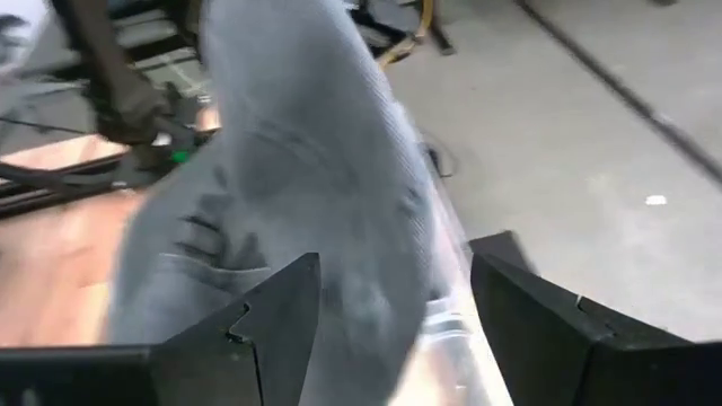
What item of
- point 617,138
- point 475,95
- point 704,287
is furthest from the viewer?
point 475,95

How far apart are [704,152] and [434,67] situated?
1.382 metres

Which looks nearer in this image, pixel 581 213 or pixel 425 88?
pixel 581 213

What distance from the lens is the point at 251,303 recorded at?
0.070 m

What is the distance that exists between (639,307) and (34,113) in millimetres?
3541

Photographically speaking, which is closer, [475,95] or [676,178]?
[676,178]

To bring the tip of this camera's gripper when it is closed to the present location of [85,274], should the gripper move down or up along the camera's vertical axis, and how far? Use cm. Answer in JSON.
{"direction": "down", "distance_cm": 8.1}

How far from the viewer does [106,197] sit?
23.71 inches

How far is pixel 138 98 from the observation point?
516 mm

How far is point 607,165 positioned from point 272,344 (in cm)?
183.9

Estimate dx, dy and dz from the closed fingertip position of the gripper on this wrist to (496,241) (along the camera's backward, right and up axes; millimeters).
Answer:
(-723, 283, -67)

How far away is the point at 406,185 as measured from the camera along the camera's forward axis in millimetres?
99

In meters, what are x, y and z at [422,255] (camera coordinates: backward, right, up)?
(-0.103, 0.015, -0.014)

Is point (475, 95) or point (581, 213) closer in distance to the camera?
point (581, 213)

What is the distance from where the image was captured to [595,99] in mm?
1840

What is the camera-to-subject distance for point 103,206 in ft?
1.935

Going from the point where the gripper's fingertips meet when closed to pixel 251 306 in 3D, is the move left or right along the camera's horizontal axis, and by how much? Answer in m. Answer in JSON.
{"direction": "left", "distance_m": 0.033}

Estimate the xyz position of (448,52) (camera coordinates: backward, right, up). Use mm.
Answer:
(-2319, 512, 967)

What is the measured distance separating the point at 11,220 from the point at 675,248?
1.819 m

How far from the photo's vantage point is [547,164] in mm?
1617

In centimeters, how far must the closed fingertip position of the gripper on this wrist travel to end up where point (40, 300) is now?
60.7

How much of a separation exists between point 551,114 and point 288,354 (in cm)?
203.5

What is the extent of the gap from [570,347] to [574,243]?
1484mm

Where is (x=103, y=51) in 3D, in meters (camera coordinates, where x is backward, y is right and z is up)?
(-0.440, -0.323, 0.186)

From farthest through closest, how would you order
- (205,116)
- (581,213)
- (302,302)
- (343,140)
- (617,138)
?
(617,138)
(581,213)
(205,116)
(343,140)
(302,302)

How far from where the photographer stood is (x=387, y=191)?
0.335ft

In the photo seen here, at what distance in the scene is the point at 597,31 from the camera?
222.1 centimetres
